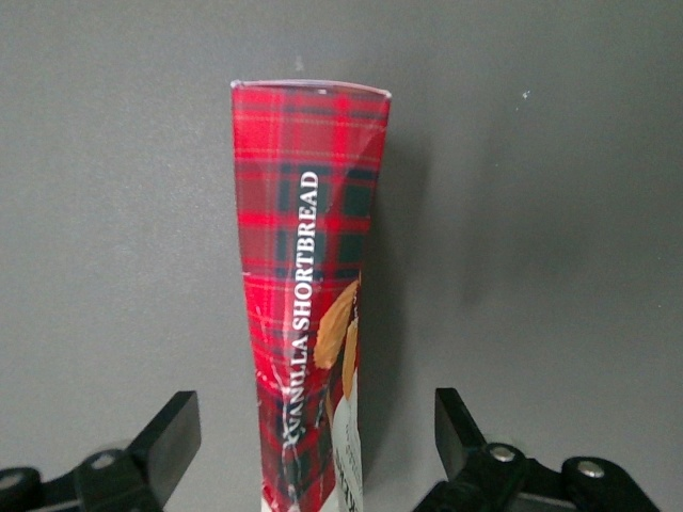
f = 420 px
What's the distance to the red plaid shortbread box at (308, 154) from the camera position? 4.1 inches
